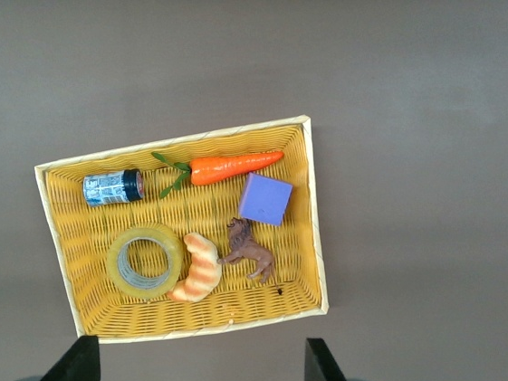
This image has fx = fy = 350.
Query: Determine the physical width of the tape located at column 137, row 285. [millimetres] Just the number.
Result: 117
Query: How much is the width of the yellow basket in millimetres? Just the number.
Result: 382
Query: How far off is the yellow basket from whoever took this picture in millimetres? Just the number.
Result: 559
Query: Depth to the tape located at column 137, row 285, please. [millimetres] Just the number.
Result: 536
